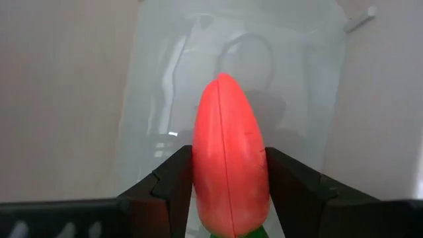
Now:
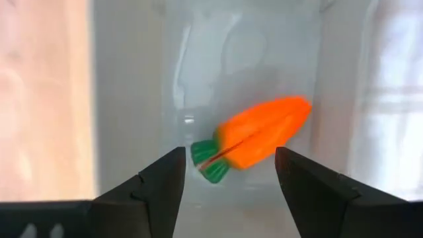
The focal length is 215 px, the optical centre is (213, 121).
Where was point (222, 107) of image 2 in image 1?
hidden
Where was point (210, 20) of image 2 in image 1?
[209, 24]
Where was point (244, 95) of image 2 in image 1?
hidden
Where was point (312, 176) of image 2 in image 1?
on the gripper
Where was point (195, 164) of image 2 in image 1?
hidden
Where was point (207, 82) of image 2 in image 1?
[195, 101]
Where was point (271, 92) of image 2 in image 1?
[276, 125]
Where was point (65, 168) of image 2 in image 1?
out of view
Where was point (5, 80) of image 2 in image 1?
out of view
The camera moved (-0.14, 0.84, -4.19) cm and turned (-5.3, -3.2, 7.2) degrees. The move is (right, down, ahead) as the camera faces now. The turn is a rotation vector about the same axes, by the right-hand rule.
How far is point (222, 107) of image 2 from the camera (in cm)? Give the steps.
Same point in image 1: hidden, so can't triangulate
Depth ≈ 17.8 cm
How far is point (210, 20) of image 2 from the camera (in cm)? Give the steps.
Same point in image 1: (209, 24)
Lens distortion: small
Corrected for the turn = (209, 24) rotated by (5.3, 3.2, -7.2) degrees = (207, 0)
Disparity in y = 0 - 20 = -20 px
Pixels from centre = 0 - 121 = -121 px
Depth = (focal length · move down - pixels from centre · move ahead) / disparity = (215 · 0.84 - (-121) · (-4.19)) / (-20) = (180.6 - 506.99) / (-20) = -326.39 / (-20) = 16.3 cm
